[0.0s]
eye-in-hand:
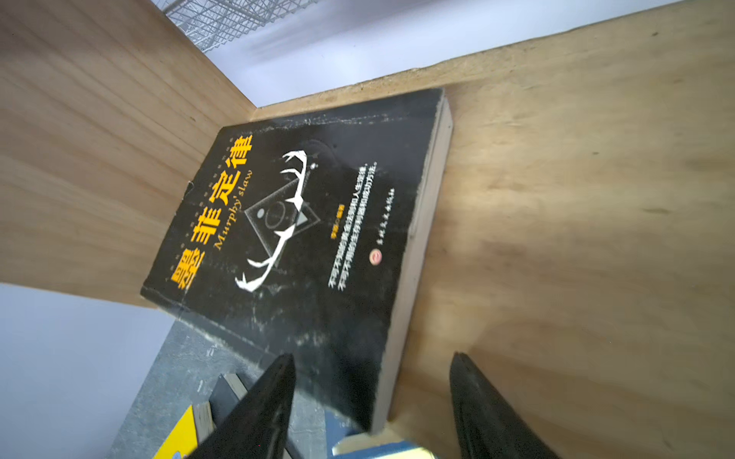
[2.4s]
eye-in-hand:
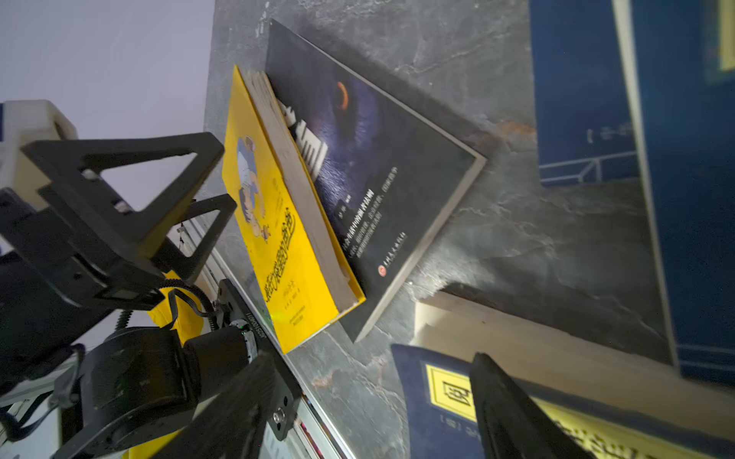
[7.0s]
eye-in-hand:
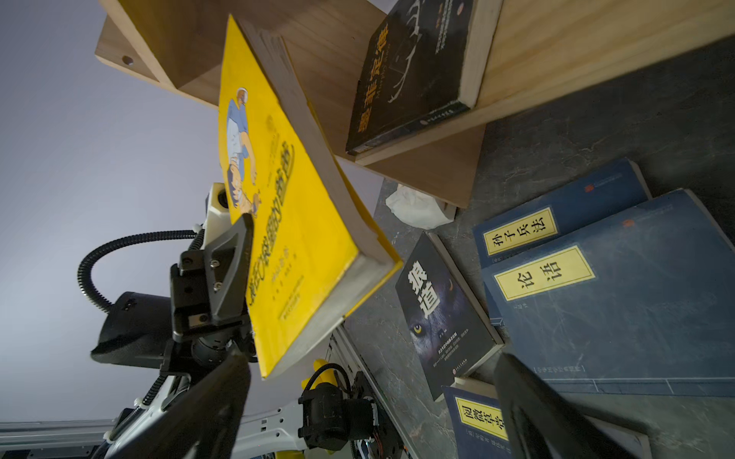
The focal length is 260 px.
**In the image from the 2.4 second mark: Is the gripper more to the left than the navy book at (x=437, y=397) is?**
yes

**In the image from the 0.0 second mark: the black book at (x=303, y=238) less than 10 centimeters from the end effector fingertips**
yes

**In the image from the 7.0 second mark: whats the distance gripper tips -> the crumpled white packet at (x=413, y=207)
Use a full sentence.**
The gap from the gripper tips to the crumpled white packet at (x=413, y=207) is around 40.1 centimeters.

